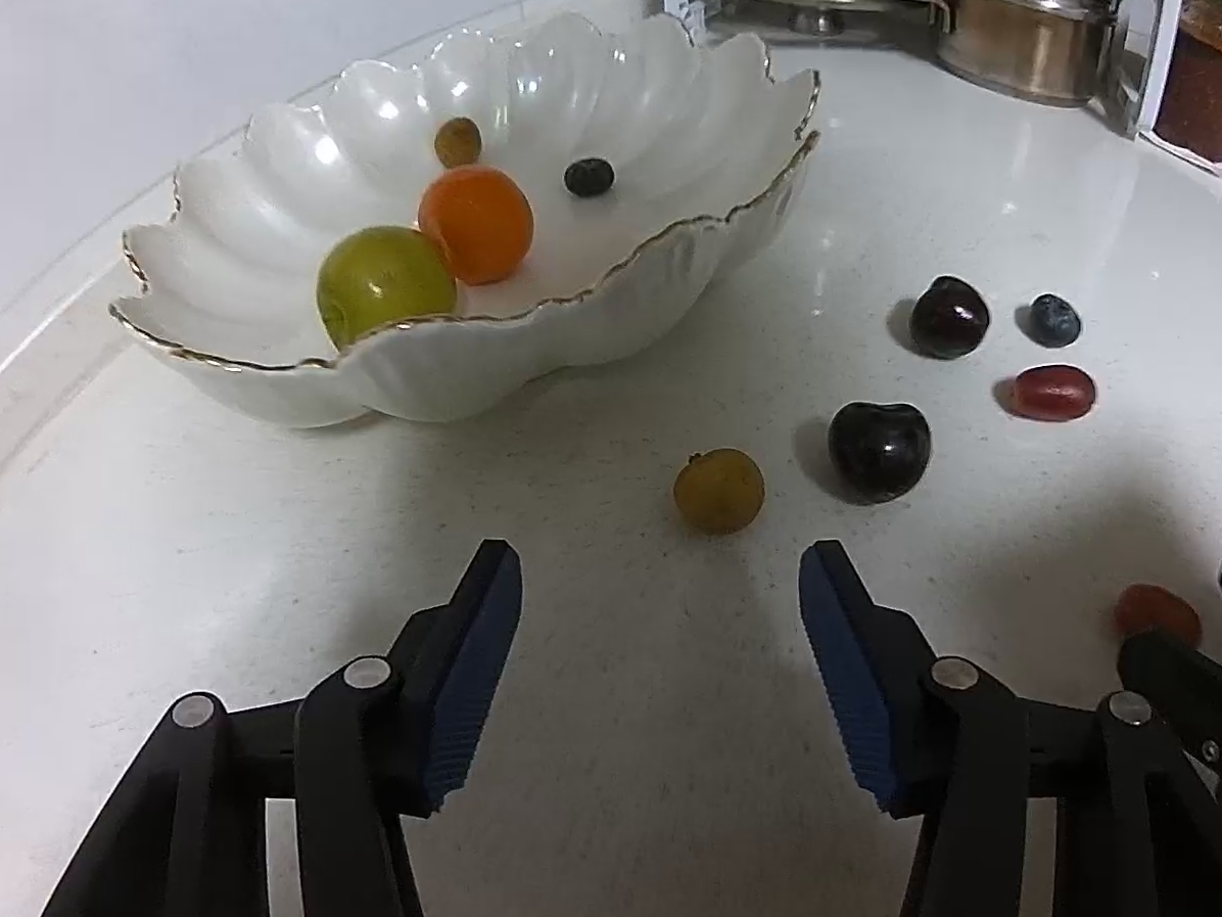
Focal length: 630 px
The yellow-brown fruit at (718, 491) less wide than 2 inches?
yes

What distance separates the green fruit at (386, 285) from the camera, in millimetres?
178 millimetres

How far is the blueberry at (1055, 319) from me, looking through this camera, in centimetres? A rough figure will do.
20 centimetres

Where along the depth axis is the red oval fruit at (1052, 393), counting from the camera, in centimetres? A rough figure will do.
18 centimetres

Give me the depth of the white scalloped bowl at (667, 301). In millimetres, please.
168 millimetres

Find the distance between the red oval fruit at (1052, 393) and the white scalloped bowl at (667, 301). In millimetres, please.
128 millimetres

